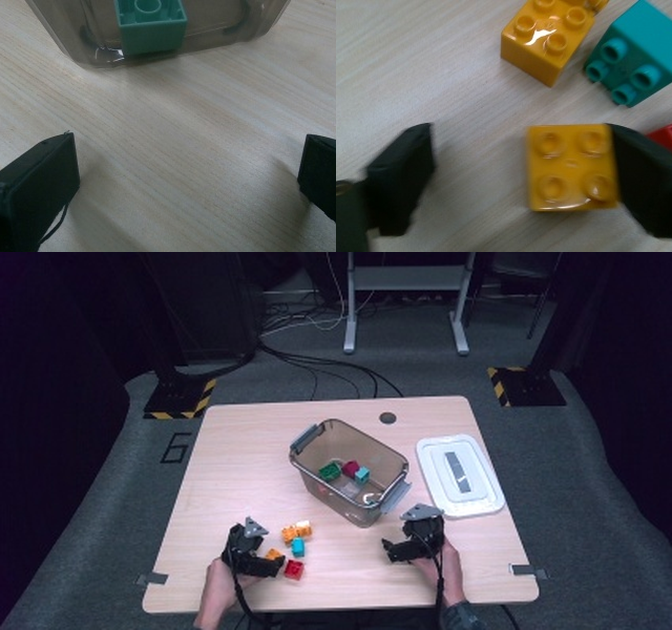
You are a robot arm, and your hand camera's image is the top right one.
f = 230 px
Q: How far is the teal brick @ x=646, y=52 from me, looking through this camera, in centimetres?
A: Approximately 8.4 centimetres.
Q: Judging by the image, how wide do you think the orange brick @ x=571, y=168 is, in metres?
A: That'd be about 0.030 metres.
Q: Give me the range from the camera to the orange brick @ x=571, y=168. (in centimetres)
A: About 8.7 centimetres.
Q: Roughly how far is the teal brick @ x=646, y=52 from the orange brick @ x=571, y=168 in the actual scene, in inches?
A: It's about 2.0 inches.
